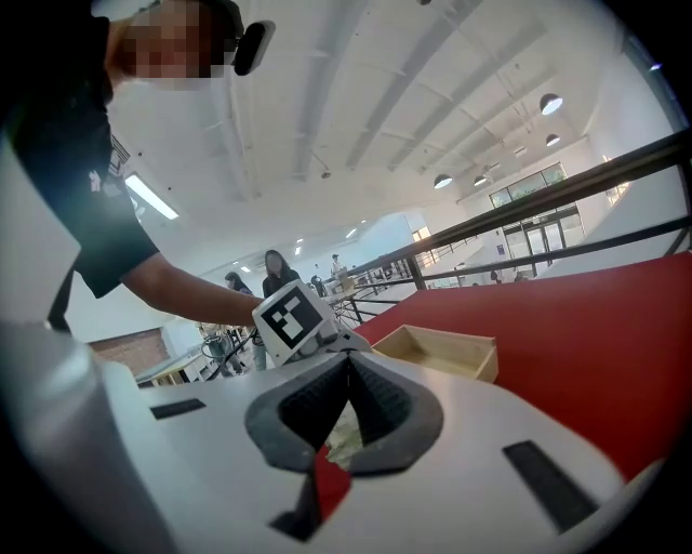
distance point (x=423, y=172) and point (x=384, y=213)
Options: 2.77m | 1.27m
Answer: 2.77m
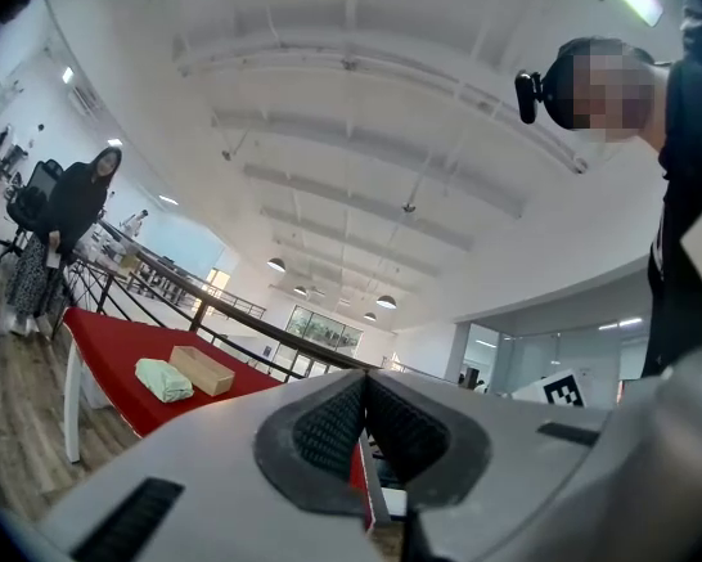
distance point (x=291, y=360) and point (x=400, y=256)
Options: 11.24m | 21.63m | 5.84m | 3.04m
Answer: 5.84m
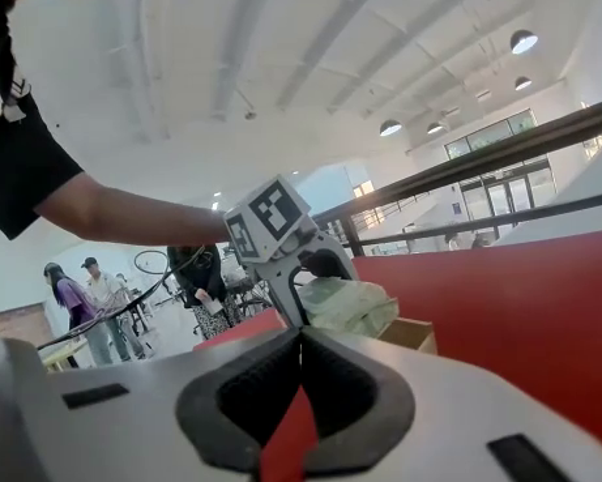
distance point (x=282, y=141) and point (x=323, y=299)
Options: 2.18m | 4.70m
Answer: 4.70m
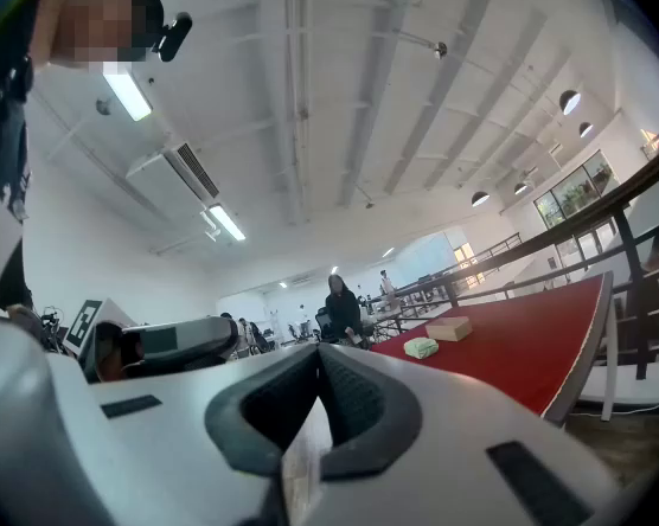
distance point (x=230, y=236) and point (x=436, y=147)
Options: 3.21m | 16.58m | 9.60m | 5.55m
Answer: 5.55m
